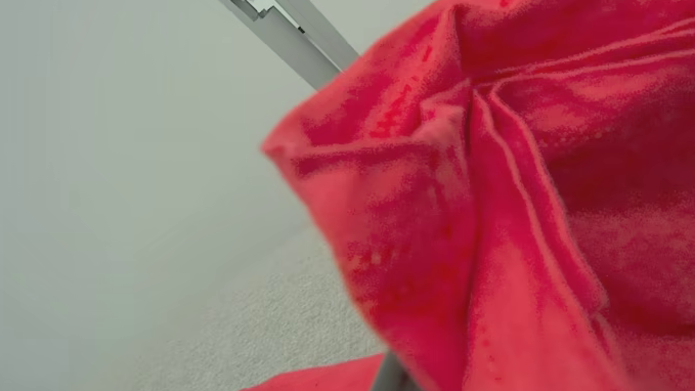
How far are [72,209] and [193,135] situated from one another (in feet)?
0.77

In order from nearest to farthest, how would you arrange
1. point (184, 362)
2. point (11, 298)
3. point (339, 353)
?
1. point (339, 353)
2. point (184, 362)
3. point (11, 298)

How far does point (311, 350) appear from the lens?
297 millimetres

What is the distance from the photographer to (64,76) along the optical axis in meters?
0.69

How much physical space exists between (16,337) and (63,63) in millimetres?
590

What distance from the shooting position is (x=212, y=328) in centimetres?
42.3

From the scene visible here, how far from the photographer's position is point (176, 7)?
620 millimetres

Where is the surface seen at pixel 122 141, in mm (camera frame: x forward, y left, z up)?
(744, 292, 72)

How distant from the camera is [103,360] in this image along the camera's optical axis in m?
1.06

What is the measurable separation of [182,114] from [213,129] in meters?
0.04

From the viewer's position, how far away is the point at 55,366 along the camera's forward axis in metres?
1.09

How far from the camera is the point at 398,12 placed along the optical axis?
0.58 metres

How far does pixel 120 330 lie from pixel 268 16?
66.7cm

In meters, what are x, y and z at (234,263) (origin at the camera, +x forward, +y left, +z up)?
(0.877, 0.175, -0.109)

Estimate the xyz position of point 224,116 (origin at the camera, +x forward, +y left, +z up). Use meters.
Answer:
(0.707, 0.155, 0.104)

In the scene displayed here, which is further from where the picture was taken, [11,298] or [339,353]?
[11,298]

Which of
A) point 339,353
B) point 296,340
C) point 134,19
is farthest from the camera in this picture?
point 134,19

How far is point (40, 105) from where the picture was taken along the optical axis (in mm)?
720

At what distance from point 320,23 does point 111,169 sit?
14.67 inches

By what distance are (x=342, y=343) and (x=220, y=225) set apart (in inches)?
22.95

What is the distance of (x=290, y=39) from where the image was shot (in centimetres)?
63.1

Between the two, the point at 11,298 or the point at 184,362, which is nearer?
the point at 184,362
